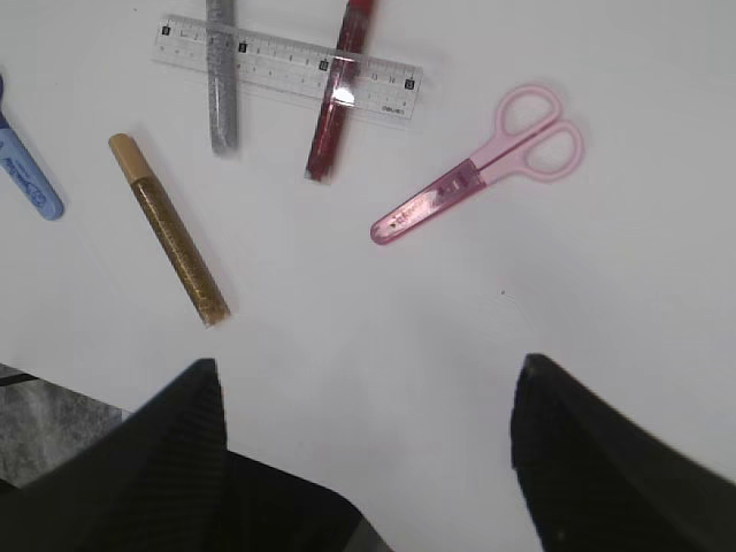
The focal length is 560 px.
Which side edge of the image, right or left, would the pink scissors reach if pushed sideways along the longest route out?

left

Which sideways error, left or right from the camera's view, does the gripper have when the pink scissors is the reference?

left

